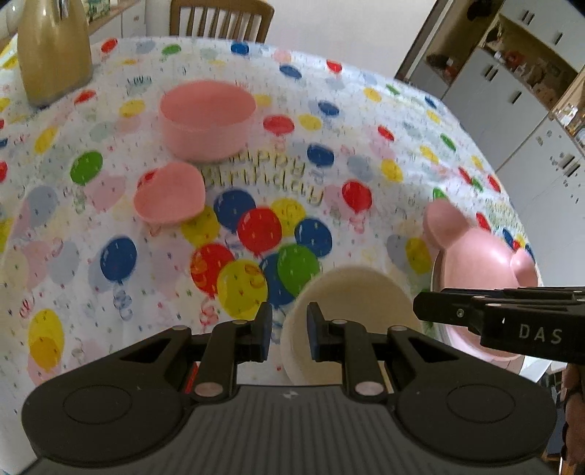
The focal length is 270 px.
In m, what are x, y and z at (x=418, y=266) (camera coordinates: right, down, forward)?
(0.155, 0.027, 0.303)

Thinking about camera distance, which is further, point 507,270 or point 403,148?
point 403,148

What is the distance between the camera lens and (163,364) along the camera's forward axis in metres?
0.066

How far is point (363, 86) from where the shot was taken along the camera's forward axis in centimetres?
51.4

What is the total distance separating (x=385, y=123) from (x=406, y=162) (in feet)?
0.342

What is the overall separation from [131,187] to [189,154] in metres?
0.073

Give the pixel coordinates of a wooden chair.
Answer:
(222, 3)

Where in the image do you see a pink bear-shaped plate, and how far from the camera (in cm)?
(482, 277), 28.8 cm

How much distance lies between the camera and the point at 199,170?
0.935ft

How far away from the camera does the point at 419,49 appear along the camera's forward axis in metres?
2.256

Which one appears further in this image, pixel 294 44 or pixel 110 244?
pixel 294 44

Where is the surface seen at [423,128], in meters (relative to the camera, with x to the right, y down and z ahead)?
(0.287, -0.246, 0.498)

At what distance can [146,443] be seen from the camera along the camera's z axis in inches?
1.47

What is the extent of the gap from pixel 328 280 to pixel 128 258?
177 millimetres

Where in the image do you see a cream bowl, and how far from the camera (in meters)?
(359, 295), 0.193 meters

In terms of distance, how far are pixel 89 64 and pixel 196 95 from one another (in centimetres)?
27.3

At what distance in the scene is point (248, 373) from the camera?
0.664 feet

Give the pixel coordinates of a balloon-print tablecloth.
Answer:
(255, 227)

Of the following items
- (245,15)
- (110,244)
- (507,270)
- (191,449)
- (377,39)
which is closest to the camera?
(191,449)

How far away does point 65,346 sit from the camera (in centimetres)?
16.3

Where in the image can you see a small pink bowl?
(168, 199)

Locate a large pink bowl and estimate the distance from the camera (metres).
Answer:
(206,119), 0.300 metres

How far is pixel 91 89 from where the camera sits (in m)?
0.303
